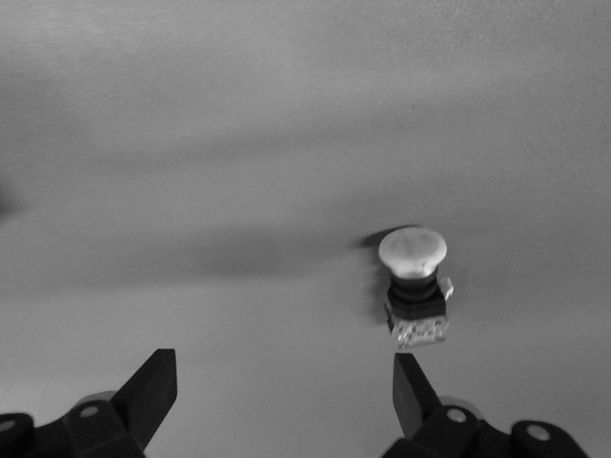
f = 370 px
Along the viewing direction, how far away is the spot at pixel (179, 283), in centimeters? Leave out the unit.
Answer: 24.6
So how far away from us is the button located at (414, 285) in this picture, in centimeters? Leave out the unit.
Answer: 21.8
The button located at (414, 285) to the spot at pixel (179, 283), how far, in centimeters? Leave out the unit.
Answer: 15.1
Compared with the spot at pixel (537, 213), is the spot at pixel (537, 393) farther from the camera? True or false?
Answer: True.
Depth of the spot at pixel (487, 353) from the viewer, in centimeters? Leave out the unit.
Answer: 28.9
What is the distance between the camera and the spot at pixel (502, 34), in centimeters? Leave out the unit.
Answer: 18.0
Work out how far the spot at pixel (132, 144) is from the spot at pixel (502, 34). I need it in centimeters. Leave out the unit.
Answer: 19.8
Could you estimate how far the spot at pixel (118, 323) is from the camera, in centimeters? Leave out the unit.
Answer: 26.2
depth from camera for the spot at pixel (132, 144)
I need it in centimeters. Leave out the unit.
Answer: 20.0
